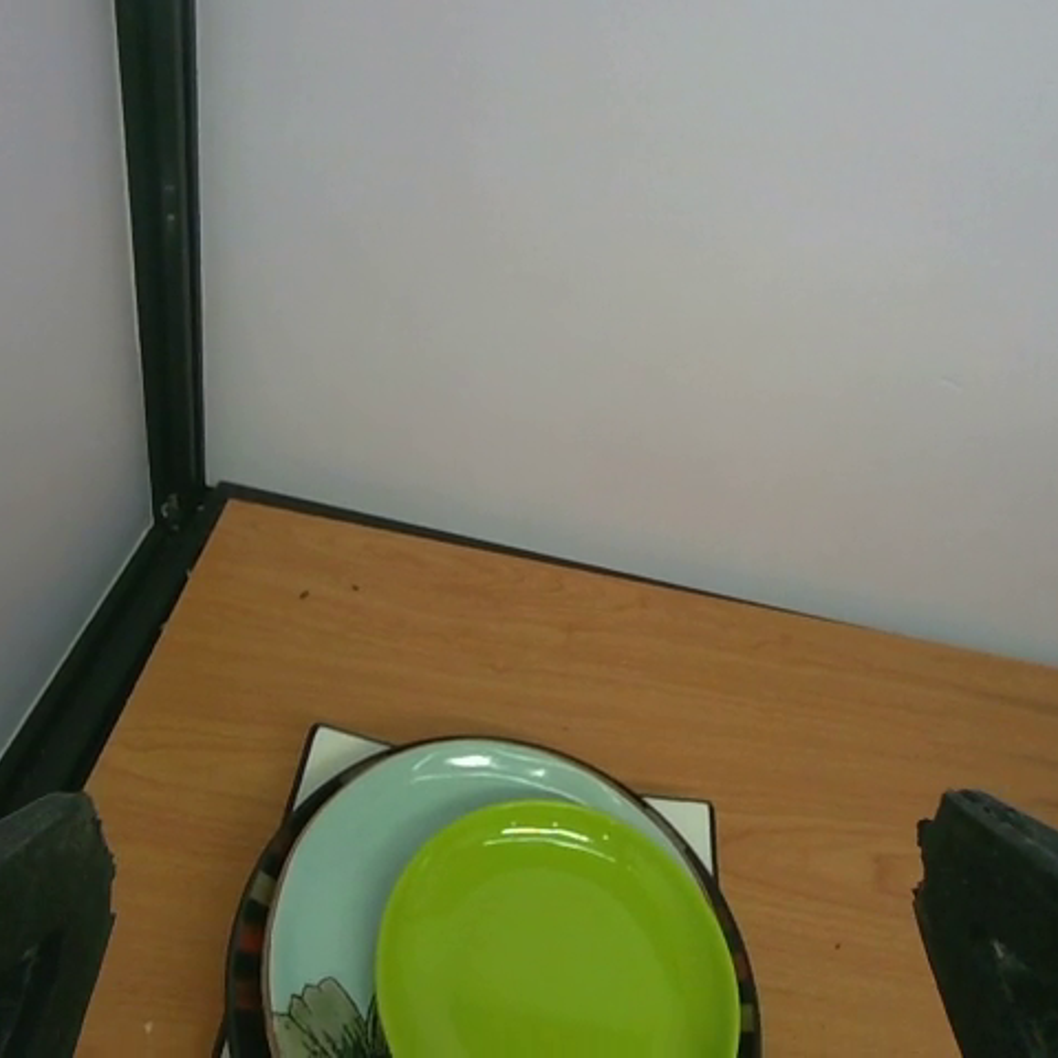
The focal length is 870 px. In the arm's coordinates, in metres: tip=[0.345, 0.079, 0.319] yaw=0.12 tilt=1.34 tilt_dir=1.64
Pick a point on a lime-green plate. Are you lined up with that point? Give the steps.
Lime-green plate: pixel (541, 926)
Where the gripper would land if lowered straight down: below the picture
Gap right in the picture ≈ 0.074 m
Gap up in the picture ≈ 0.136 m
Picture right, in the arm's axes = (cos(yaw), sin(yaw)) = (cos(0.12), sin(0.12)) = (0.993, 0.120)
Picture up, in the arm's axes = (-sin(yaw), cos(yaw)) = (-0.120, 0.993)
Move = gap right × picture right + gap up × picture up = 0.074 × (0.993, 0.120) + 0.136 × (-0.120, 0.993) = (0.057, 0.144) m
Goal = tip + move = (0.345, 0.079) + (0.057, 0.144) = (0.402, 0.223) m
Distance to move = √(0.057² + 0.144²) = 0.155 m
Lined up (within 0.02 m)? 0.155 ≥ 0.02, so no
